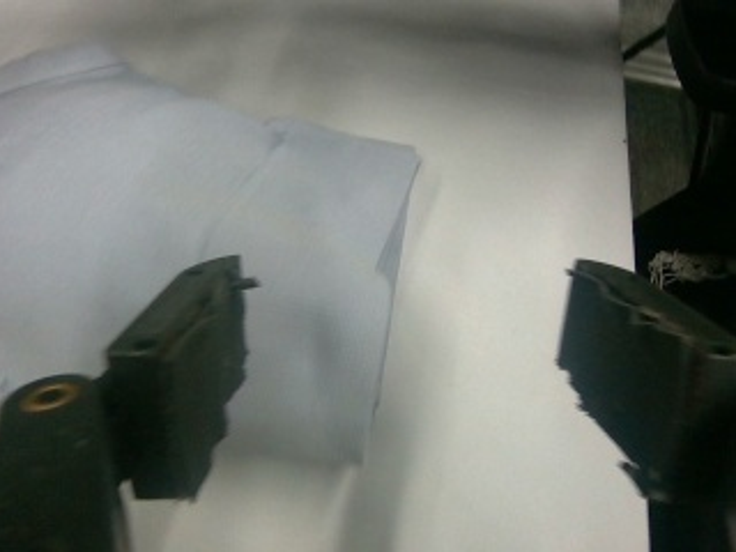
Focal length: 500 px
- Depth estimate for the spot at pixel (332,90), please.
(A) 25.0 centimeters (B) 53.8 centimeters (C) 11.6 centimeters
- (A)
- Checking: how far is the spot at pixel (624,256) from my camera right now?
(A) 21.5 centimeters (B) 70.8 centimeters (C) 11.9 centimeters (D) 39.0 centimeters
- (A)
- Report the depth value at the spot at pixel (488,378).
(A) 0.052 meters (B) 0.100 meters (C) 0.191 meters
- (C)
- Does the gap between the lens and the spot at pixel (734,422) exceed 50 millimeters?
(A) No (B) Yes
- (B)
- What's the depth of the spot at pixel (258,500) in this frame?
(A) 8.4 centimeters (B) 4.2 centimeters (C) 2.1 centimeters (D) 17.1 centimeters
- (D)
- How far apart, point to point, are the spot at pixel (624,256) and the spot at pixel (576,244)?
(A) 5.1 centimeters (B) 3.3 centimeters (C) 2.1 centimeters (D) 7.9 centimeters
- (C)
